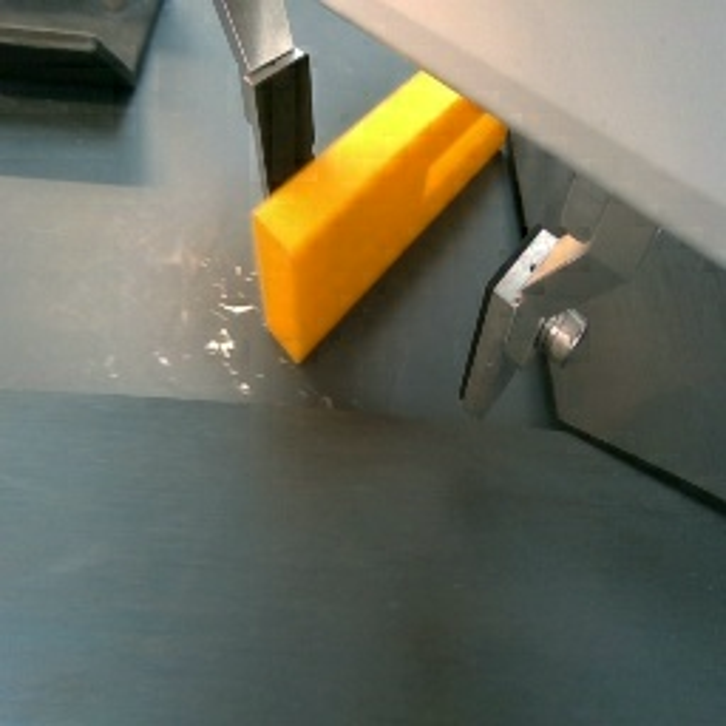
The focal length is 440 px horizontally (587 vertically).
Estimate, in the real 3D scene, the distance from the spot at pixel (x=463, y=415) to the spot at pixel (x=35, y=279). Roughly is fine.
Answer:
0.19 meters.
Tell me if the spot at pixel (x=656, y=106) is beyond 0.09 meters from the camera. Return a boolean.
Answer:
False
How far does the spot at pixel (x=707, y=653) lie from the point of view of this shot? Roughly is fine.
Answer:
0.08 meters.
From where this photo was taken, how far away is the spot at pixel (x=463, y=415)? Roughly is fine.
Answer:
0.18 meters.
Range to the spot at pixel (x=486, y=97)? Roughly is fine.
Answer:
0.07 meters.
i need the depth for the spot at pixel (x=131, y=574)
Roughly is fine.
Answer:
0.09 meters.
